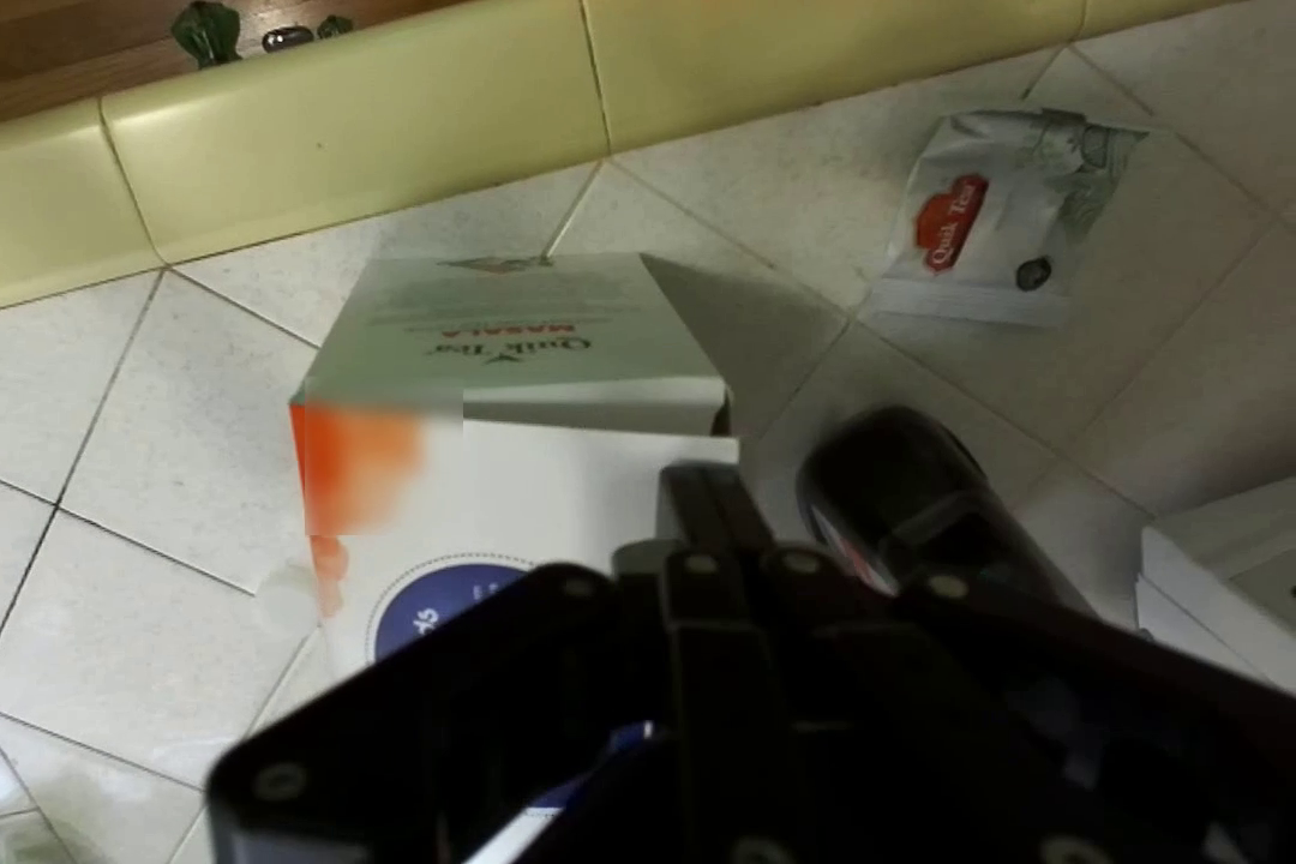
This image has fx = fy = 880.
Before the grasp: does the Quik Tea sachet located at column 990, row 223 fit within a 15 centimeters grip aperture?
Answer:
Yes
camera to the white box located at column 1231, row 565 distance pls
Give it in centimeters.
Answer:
Close to 30.6 centimeters.
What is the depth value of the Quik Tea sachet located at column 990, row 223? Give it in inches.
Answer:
Looks like 11.8 inches.
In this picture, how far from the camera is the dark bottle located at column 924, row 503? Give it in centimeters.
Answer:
Its depth is about 27.1 centimeters.
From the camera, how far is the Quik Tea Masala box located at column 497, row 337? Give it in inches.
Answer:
Looks like 8.5 inches.
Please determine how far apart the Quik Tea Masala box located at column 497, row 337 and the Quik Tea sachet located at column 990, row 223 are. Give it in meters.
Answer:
0.190 meters
